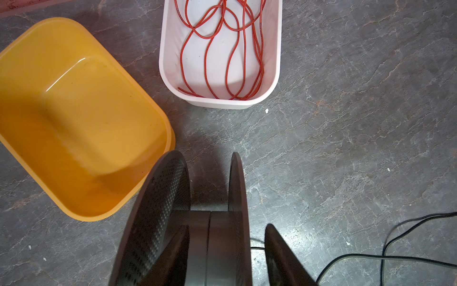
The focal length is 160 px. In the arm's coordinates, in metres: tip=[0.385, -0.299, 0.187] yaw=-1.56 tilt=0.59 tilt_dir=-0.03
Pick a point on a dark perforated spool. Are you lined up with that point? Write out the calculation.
Dark perforated spool: pixel (135, 245)
Going straight down, the gripper lands at: (222, 189)
Offset right in the image ≈ -0.055 m
Offset up in the image ≈ -0.007 m
Image right, in the arm's axes = (cos(yaw), sin(yaw)) = (cos(-1.56), sin(-1.56)) = (0.011, -1.000)
Image up, in the arm's axes = (-sin(yaw), cos(yaw)) = (1.000, 0.011)
Move = offset right · image right + offset up · image up = -0.055 · (0.011, -1.000) + (-0.007) · (1.000, 0.011) = (-0.008, 0.055) m
New position = tip + move = (0.385, -0.299) + (-0.008, 0.055) = (0.377, -0.244) m
Distance to move = √((-0.008)² + 0.055²) = 0.056 m
Lined up (within 0.02 m)? 0.056 ≥ 0.02, so no
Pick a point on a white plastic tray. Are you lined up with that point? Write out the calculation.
White plastic tray: pixel (175, 32)
Going straight down, the gripper lands at: (222, 189)
Offset right in the image ≈ -0.073 m
Offset up in the image ≈ 0.229 m
Image right, in the arm's axes = (cos(yaw), sin(yaw)) = (cos(-1.56), sin(-1.56)) = (0.011, -1.000)
Image up, in the arm's axes = (-sin(yaw), cos(yaw)) = (1.000, 0.011)
Move = offset right · image right + offset up · image up = -0.073 · (0.011, -1.000) + 0.229 · (1.000, 0.011) = (0.228, 0.076) m
New position = tip + move = (0.385, -0.299) + (0.228, 0.076) = (0.613, -0.223) m
Distance to move = √(0.228² + 0.076²) = 0.240 m
Lined up (within 0.02 m)? 0.240 ≥ 0.02, so no
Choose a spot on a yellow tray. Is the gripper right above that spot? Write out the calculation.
Yellow tray: pixel (86, 131)
Going straight down, the gripper lands at: (222, 189)
Offset right in the image ≈ -0.223 m
Offset up in the image ≈ 0.090 m
Image right, in the arm's axes = (cos(yaw), sin(yaw)) = (cos(-1.56), sin(-1.56)) = (0.011, -1.000)
Image up, in the arm's axes = (-sin(yaw), cos(yaw)) = (1.000, 0.011)
Move = offset right · image right + offset up · image up = -0.223 · (0.011, -1.000) + 0.090 · (1.000, 0.011) = (0.088, 0.224) m
New position = tip + move = (0.385, -0.299) + (0.088, 0.224) = (0.473, -0.075) m
Distance to move = √(0.088² + 0.224²) = 0.241 m
Lined up (within 0.02 m)? 0.241 ≥ 0.02, so no
